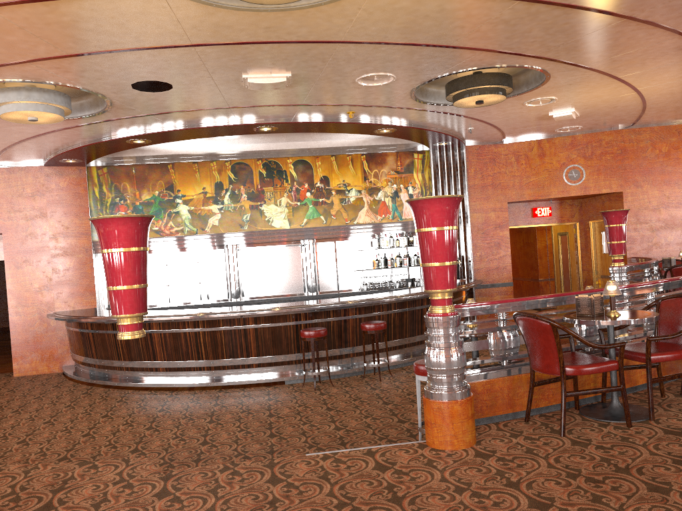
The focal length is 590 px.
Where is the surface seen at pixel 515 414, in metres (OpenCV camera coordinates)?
(1.29, 1.11, 4.34)

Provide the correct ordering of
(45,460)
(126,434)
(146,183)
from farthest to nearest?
(146,183), (126,434), (45,460)

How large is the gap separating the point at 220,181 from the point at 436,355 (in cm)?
779

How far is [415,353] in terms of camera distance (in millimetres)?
8973

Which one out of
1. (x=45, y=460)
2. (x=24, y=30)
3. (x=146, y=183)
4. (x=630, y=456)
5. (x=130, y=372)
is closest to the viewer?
(x=630, y=456)

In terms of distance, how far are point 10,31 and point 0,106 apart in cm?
199

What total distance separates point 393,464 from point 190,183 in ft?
26.8

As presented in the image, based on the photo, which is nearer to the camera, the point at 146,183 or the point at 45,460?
the point at 45,460

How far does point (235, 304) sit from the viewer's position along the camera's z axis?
416 inches

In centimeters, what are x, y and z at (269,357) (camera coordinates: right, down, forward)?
(-97, 128, 803)

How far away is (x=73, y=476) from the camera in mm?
3772

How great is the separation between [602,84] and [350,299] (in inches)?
169

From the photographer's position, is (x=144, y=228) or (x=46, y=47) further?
(x=46, y=47)

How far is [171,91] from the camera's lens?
647 centimetres

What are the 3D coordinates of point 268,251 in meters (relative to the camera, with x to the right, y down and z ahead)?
(-1.36, -0.24, 11.09)

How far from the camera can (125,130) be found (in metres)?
8.16

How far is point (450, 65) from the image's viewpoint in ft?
20.5

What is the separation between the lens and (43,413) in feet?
23.8

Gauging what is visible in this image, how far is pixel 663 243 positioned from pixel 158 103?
28.8 feet

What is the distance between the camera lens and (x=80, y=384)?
895 cm

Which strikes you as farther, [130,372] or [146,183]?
[146,183]

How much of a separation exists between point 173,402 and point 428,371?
177 inches

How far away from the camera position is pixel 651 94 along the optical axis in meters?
8.23
